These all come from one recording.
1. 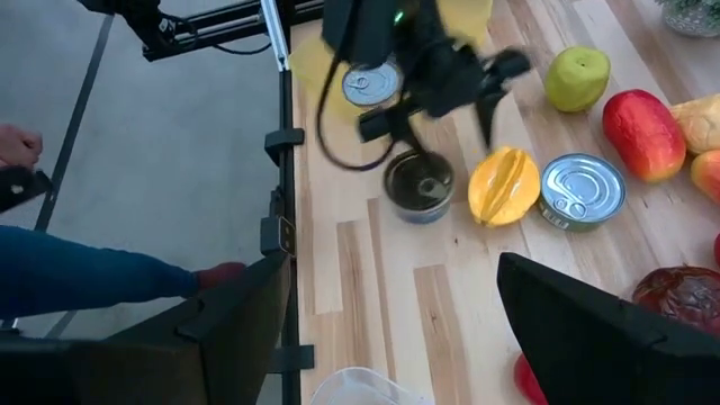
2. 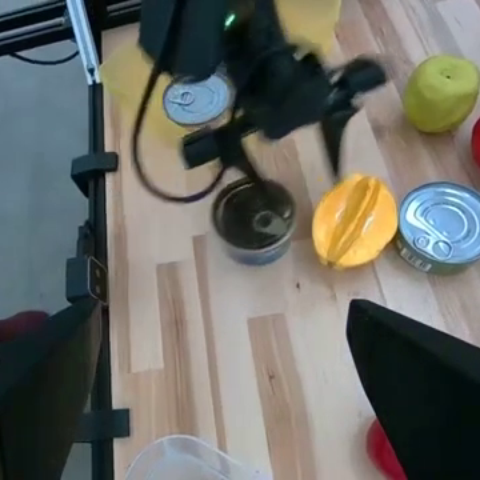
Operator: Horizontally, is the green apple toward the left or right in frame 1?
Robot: right
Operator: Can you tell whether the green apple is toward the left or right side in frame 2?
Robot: right
